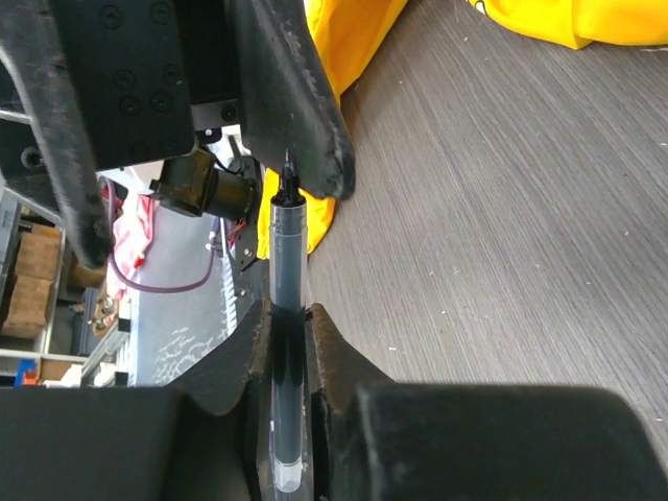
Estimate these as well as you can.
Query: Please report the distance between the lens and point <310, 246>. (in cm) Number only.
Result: 49.6
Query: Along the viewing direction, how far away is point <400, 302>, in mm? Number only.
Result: 392
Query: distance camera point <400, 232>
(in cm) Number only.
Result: 41.1
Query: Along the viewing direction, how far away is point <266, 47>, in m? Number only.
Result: 0.108
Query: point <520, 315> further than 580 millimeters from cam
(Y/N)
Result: N.
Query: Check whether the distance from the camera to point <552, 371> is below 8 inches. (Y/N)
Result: N.
